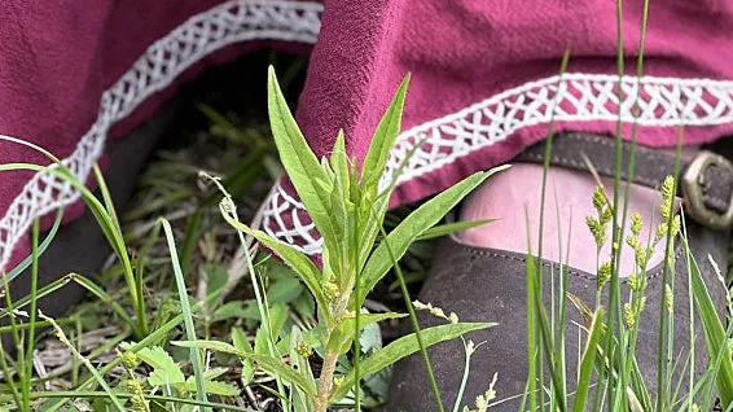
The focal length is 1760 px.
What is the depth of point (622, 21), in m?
0.618
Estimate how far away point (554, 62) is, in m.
0.612
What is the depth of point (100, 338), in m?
0.612
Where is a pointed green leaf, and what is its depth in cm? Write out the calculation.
Pixel: (405, 350)
Endpoints: (334, 390), (491, 321)
Apparent span = sqrt((491 - 334)**2 + (390 - 321)**2) = 171 px
Physical span ~ 4.6 cm
Distance from the camera = focal length * physical span / apparent span = 1760 * 4.6 / 171 = 47.3 cm
